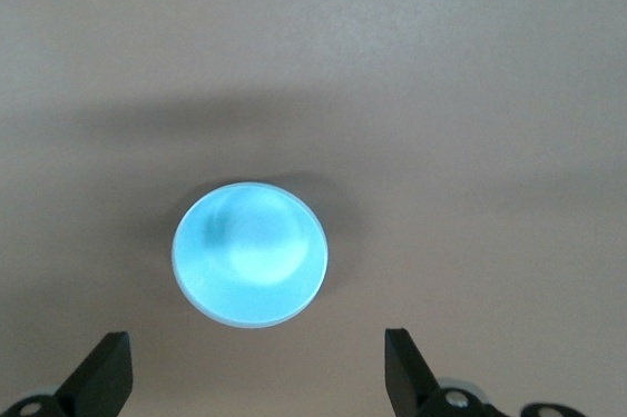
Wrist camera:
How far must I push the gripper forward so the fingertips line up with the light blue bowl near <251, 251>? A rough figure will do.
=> 0.21 meters
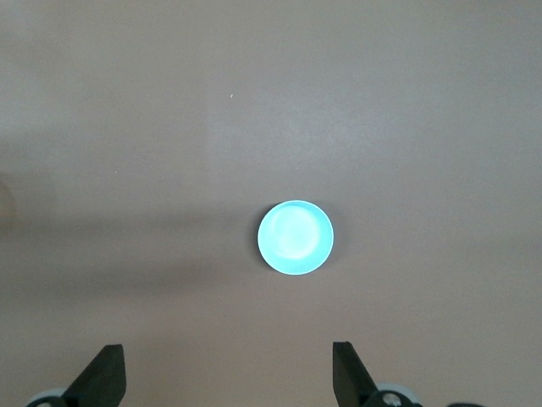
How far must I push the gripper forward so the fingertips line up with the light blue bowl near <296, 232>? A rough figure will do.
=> 0.42 meters
